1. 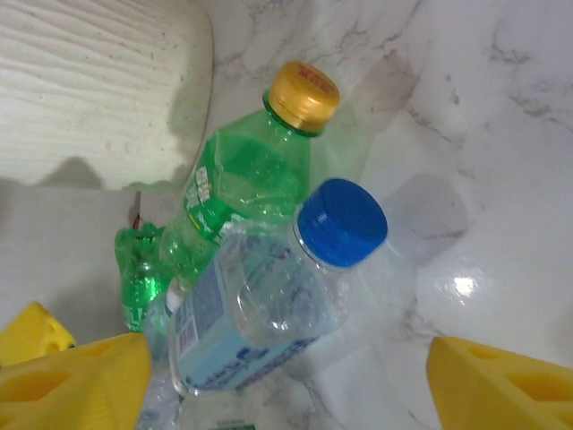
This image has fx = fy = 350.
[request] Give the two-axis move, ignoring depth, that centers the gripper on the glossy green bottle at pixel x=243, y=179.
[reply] Left by 2.2 cm and up by 1.9 cm.
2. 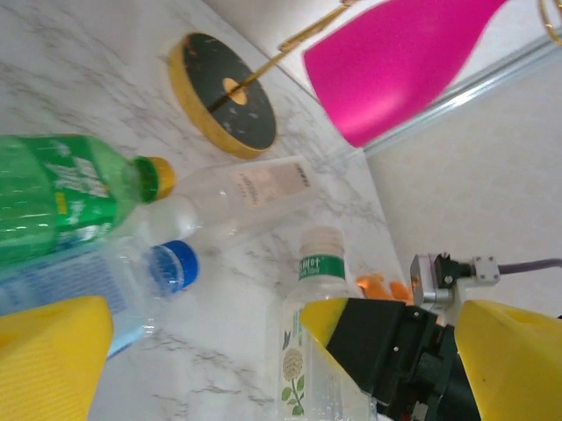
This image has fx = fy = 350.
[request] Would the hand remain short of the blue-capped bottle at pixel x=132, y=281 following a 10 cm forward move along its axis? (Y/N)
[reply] N.
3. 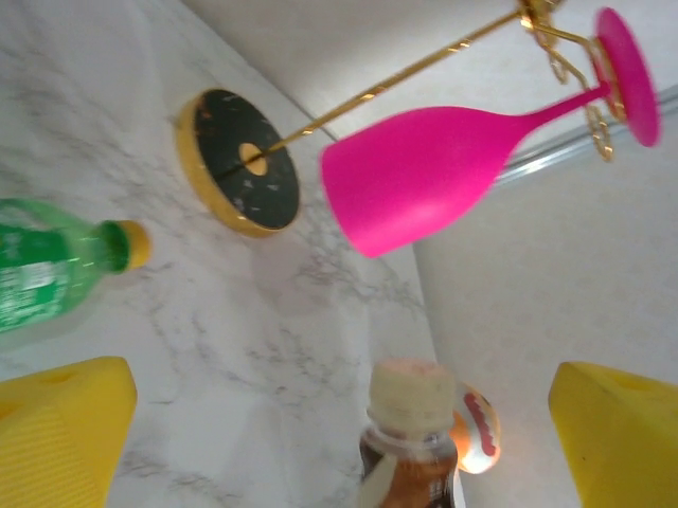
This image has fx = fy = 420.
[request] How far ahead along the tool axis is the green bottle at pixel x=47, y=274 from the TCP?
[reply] About 8.2 cm.
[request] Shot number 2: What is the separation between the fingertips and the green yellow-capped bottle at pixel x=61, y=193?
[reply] About 12.0 cm.
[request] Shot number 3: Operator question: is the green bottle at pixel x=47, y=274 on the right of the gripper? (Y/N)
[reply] N.
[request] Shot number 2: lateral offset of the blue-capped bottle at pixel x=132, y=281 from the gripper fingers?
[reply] Left by 7.5 cm.
